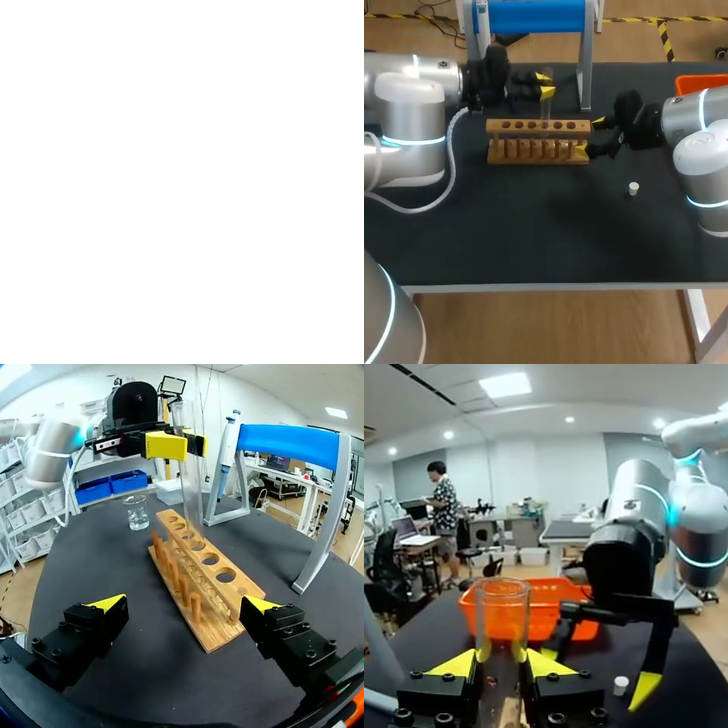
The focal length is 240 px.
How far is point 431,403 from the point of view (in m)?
2.739

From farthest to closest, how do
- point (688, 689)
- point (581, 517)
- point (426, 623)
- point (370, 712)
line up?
point (581, 517)
point (426, 623)
point (688, 689)
point (370, 712)

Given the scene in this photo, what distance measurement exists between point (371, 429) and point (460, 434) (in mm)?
1839

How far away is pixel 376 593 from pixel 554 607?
1362 mm

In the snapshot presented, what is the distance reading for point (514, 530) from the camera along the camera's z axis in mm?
3945

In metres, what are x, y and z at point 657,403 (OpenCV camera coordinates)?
(1.989, -2.365, 3.223)

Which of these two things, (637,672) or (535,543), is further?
(535,543)

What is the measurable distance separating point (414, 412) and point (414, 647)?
368.8 cm

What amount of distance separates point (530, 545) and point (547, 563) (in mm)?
425

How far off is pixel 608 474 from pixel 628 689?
5187mm

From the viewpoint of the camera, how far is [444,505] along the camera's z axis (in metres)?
2.556

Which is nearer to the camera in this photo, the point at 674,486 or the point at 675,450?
the point at 674,486

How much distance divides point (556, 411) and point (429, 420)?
2.167 meters

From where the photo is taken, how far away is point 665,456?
16.035 feet

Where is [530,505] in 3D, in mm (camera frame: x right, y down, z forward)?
(-246, -677, 4025)

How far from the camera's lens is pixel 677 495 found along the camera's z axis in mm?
327

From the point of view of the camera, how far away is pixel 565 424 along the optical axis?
433.0 cm

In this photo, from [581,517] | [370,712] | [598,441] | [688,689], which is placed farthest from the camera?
[598,441]

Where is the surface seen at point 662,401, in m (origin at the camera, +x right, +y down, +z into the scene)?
(2.032, -2.337, 3.082)

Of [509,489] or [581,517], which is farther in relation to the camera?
[509,489]

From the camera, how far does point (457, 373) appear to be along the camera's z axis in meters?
2.101

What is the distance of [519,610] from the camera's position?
0.316ft

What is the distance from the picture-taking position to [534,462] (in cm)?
499.4
